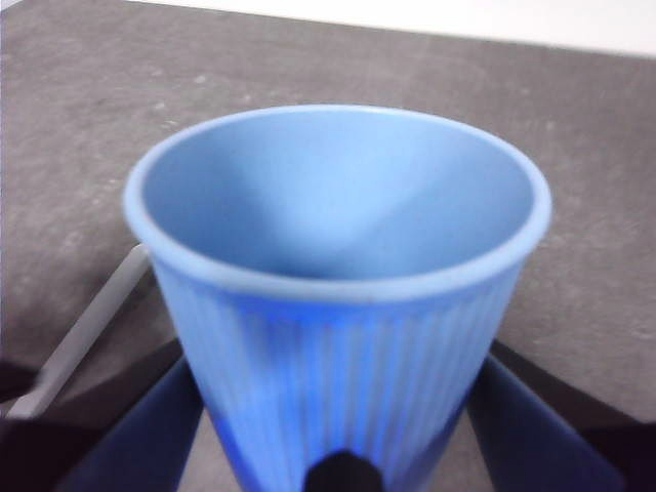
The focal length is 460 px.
1. Which object, the brush handle near (87, 328) or the spot at (161, 157), has more distance to the camera?
the brush handle near (87, 328)
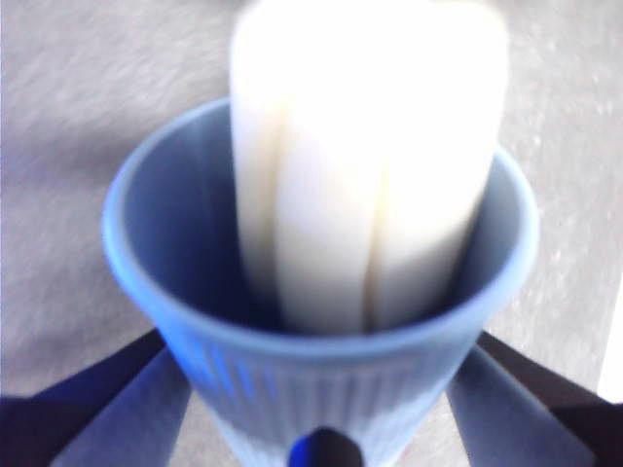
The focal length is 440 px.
2. Which object, the spot at (230, 214) or the spot at (180, 336), has more distance to the camera?
the spot at (230, 214)
